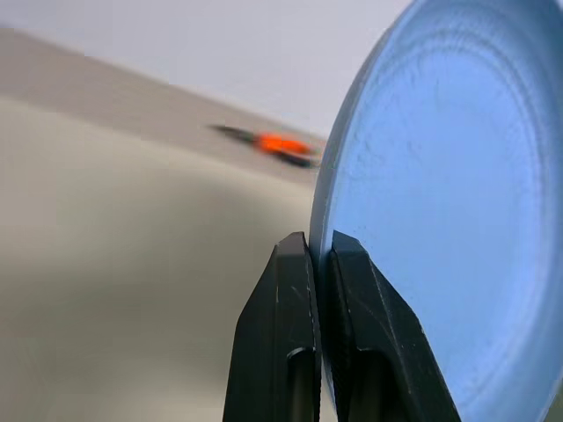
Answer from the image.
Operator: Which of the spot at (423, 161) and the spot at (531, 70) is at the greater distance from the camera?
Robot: The spot at (531, 70) is more distant.
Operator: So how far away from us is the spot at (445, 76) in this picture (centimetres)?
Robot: Maybe 13.6 cm.
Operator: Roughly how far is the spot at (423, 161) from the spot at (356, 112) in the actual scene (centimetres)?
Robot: It comes to 6.2 cm.
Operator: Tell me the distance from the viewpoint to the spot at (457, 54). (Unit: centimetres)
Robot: Its depth is about 13.7 cm.
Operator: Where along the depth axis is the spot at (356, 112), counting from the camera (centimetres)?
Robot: Estimated at 8.3 cm.
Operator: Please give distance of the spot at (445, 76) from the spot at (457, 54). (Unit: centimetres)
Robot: It comes to 1.1 cm.
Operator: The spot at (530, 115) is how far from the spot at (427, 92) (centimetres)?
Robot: About 8.3 cm, straight-line.
